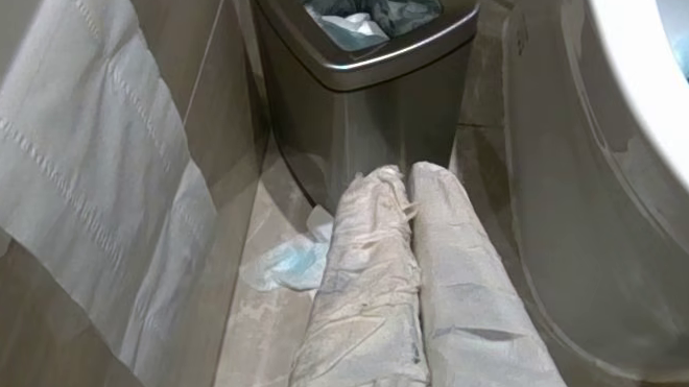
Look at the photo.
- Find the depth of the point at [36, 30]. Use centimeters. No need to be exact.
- about 20 centimeters
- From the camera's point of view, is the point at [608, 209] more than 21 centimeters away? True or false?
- true
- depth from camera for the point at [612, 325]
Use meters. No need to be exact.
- about 0.72 meters
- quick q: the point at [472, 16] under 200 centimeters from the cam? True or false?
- true
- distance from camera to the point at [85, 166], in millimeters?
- about 228 millimeters
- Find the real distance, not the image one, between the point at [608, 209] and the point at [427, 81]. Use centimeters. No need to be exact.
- about 22 centimeters
